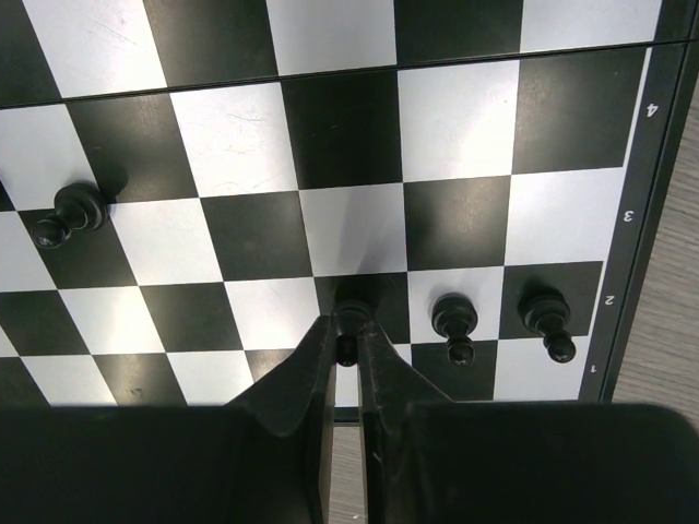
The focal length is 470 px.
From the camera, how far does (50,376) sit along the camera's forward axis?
0.642ft

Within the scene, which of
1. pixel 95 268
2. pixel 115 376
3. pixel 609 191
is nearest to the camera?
pixel 609 191

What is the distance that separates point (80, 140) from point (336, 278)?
0.291 ft

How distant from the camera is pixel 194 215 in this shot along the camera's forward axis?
15.1 cm

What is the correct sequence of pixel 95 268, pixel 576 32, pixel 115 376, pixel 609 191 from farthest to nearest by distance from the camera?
pixel 115 376, pixel 95 268, pixel 609 191, pixel 576 32

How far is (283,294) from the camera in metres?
0.165

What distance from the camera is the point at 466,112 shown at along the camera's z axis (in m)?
0.129

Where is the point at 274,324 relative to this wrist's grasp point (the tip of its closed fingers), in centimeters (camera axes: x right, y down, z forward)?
(-2.6, 0.3, 2.3)

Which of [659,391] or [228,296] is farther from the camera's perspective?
[659,391]

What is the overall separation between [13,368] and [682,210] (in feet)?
0.859

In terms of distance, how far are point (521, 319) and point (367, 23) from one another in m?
0.108

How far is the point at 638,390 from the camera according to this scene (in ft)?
0.659

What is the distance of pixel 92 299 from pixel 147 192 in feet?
0.173

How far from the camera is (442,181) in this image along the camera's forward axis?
5.51 inches

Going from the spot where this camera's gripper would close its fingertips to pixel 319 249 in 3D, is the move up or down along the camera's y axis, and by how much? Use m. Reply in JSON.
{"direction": "up", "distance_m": 0.024}

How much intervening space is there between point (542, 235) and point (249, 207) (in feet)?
0.302

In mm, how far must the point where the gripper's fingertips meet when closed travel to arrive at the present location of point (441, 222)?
44

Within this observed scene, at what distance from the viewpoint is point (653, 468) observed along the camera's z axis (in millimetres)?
31

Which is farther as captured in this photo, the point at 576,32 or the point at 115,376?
the point at 115,376

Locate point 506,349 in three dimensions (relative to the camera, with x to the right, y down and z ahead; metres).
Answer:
(0.058, 0.032, 0.172)

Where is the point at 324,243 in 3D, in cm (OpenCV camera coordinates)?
(-0.8, -0.6, 15.3)

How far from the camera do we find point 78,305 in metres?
0.174

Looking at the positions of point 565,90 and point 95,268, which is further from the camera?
point 95,268

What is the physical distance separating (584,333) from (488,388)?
0.136 feet

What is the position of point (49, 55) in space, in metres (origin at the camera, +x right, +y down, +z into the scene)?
(-0.081, -0.056, 0.128)

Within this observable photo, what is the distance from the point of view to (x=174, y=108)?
134mm

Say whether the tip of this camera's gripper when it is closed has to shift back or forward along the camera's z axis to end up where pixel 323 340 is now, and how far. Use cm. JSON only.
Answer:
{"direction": "back", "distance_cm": 3.3}
